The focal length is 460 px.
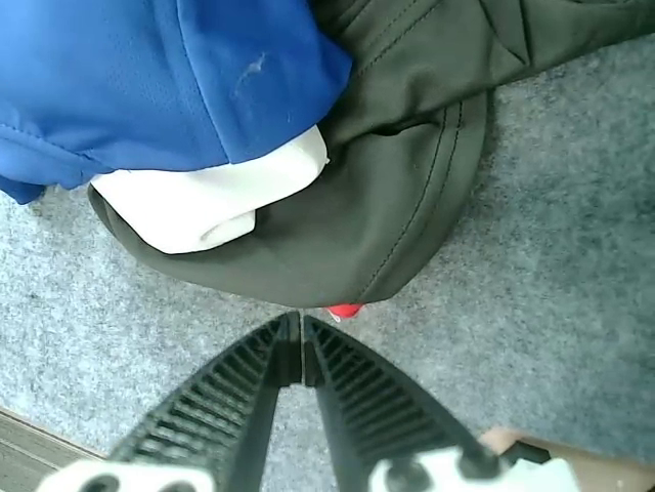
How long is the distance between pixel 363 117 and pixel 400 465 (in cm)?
14.0

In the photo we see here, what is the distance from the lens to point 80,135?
0.159 meters

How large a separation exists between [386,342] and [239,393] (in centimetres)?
13.0

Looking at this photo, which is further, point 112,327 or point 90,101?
point 112,327

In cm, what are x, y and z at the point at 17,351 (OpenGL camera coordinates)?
(-19.3, -6.5, -29.0)

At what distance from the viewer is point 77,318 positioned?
0.276 meters

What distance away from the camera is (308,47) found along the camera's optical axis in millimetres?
159

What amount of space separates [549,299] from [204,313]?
16.9 cm

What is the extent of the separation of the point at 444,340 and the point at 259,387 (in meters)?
0.129

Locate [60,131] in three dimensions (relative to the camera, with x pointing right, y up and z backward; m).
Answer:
(-0.091, 0.039, -0.159)

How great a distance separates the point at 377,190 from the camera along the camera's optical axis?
0.592ft

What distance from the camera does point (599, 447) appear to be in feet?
0.633

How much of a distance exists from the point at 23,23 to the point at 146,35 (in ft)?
0.122

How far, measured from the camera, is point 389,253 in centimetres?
18.1

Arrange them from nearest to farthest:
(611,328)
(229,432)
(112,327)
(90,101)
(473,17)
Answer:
(229,432) → (90,101) → (473,17) → (611,328) → (112,327)

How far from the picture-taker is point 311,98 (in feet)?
0.527

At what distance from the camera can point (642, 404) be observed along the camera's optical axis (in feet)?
0.618

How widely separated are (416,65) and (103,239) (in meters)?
0.197

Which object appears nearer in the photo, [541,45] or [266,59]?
[266,59]

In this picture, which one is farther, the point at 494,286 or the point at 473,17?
the point at 494,286

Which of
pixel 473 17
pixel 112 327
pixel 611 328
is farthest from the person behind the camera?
pixel 112 327

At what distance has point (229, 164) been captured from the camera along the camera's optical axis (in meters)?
0.173

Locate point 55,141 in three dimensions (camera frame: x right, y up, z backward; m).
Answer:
(-0.095, 0.037, -0.164)
